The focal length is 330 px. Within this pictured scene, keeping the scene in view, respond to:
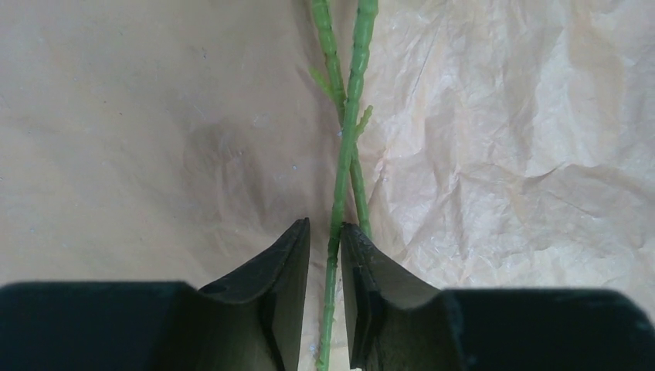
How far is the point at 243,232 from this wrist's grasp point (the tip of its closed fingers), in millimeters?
37

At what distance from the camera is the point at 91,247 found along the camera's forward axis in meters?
0.156

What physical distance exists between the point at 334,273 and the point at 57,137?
5.36 inches

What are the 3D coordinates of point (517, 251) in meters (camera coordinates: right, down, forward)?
(0.080, 0.027, 0.140)

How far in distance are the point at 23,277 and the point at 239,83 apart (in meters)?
0.144

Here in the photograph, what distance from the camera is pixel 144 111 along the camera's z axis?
138 mm

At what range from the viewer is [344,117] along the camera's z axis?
0.435 ft

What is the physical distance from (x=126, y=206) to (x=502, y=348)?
6.37 inches

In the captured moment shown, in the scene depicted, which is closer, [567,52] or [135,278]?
[567,52]

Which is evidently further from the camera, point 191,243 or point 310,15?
point 191,243

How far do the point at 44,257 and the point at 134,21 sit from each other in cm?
12.0

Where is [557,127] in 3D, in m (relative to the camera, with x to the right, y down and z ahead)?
(0.092, -0.025, 0.132)

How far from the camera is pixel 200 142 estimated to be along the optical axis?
14.1 centimetres

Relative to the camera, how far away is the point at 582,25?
4.84 inches

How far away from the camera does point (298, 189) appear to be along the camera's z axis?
0.476 ft

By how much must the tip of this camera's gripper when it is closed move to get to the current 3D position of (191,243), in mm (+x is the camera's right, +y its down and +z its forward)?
(-62, 6, 4)

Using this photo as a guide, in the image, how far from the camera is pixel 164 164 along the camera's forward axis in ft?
0.473

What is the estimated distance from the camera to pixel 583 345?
3.0 cm

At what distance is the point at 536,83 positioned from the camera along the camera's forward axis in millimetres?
128

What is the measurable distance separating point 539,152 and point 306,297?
0.393 ft

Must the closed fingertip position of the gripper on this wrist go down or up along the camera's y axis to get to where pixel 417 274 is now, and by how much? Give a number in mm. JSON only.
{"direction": "down", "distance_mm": 20}

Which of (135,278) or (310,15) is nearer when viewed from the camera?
(310,15)

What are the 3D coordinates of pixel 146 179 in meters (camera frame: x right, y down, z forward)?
(-0.081, -0.004, 0.146)

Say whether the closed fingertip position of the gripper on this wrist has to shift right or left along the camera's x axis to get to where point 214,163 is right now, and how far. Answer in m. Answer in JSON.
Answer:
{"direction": "left", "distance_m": 0.047}
